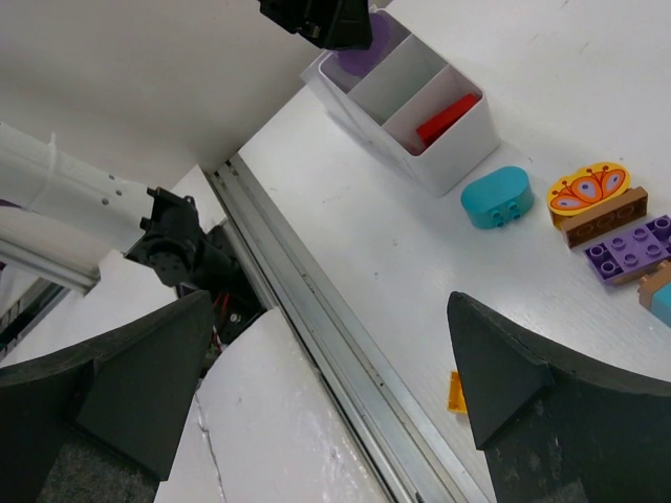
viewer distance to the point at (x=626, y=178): 32.2 cm.
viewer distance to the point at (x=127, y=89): 64.1 cm.
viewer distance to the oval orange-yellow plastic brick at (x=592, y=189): 33.2 cm.
